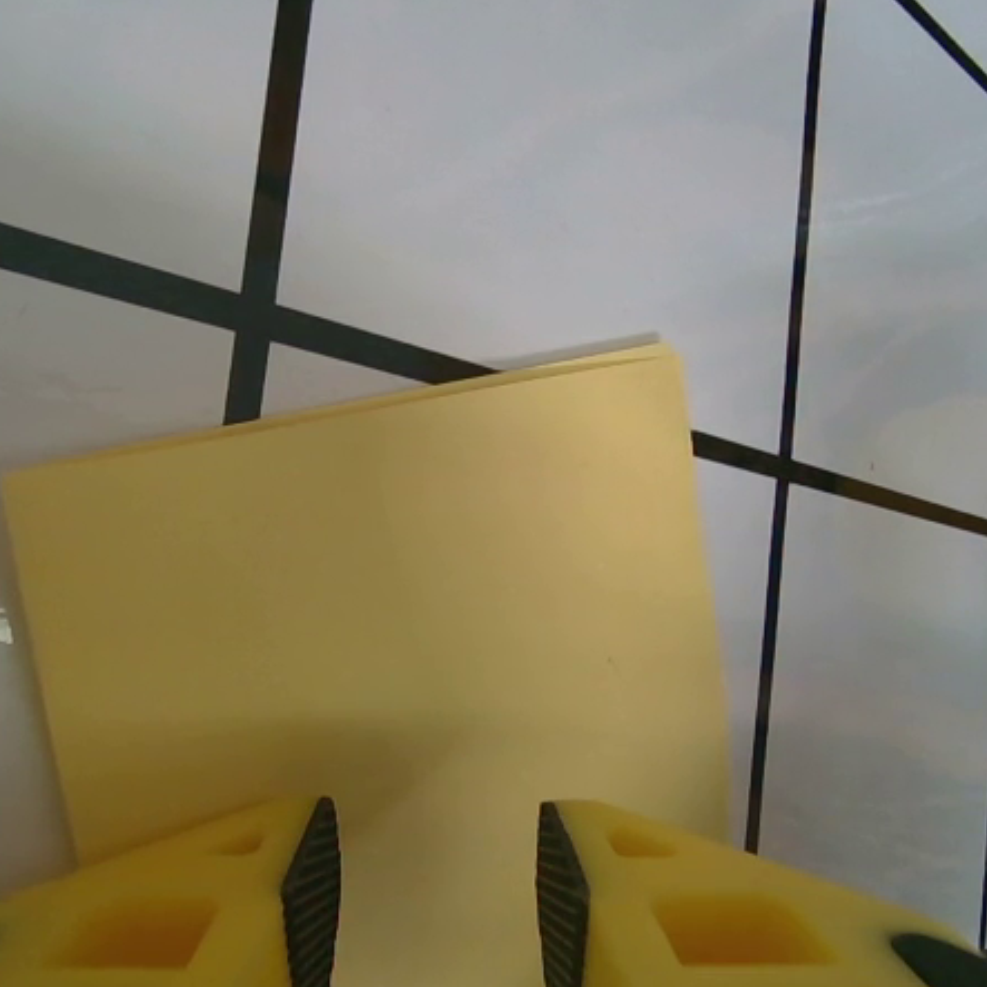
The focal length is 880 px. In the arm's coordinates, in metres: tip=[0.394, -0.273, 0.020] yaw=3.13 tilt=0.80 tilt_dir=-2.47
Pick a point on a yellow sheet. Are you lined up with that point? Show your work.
Yellow sheet: at (422, 607)
Going straight down, the gripper lands at: (383, 814)
Offset right in the picture ≈ 0.005 m
Offset up in the picture ≈ 0.024 m
Picture right, in the arm's axes = (cos(yaw), sin(yaw)) = (cos(3.13), sin(3.13)) = (-1.000, 0.012)
Picture up, in the arm's axes = (-sin(yaw), cos(yaw)) = (-0.012, -1.000)
Move = offset right * picture right + offset up * picture up = 0.005 * (-1.000, 0.012) + 0.024 * (-0.012, -1.000) = (-0.005, -0.024) m
Goal = tip + move = (0.394, -0.273) + (-0.005, -0.024) = (0.389, -0.297) m
Length of the move = sqrt((-0.005)^2 + (-0.024)^2) = 0.025 m
Lined up (within 0.02 m)? 0.025 >= 0.02, so no
